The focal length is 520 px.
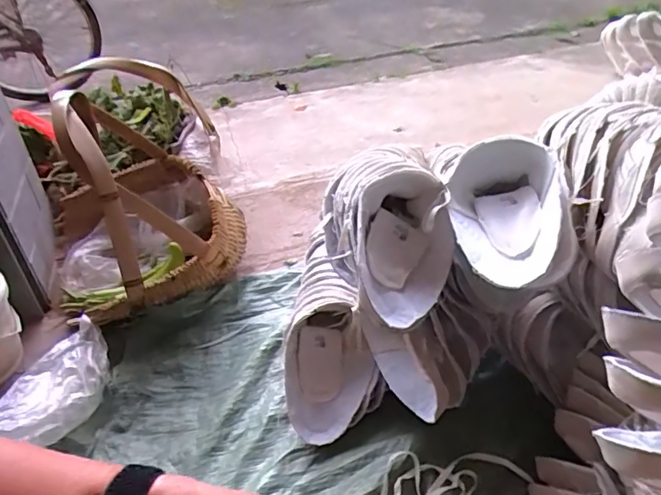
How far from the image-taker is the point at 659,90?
1329mm

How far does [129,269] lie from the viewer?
0.93 metres

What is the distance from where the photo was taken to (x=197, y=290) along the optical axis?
97.8 cm

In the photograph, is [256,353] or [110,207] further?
[256,353]

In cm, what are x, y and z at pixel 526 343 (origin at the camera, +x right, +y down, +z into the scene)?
(32.4, 16.0, 86.7)

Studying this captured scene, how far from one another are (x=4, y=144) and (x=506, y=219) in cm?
98.7

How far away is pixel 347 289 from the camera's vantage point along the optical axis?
2.980ft

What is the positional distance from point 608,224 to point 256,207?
3.016ft

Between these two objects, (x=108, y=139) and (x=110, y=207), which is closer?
(x=110, y=207)

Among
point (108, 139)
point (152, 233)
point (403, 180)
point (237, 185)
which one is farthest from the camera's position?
point (237, 185)

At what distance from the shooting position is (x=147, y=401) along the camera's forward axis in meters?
0.89

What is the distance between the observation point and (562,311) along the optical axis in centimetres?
84.4

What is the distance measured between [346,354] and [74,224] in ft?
2.29

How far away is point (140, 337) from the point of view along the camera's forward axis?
0.99 m

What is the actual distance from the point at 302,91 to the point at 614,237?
5.387 feet

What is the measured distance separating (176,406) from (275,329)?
8.95 inches

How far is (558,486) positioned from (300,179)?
3.432 feet

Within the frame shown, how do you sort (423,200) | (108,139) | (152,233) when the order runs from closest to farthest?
(423,200)
(152,233)
(108,139)

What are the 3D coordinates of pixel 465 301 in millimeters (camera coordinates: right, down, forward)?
(208, 84, 809)

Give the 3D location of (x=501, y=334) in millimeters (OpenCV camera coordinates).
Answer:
(288, 147, 884)

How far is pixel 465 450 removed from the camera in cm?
84.7

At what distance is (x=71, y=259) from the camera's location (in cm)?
108.4

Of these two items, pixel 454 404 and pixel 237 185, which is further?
pixel 237 185
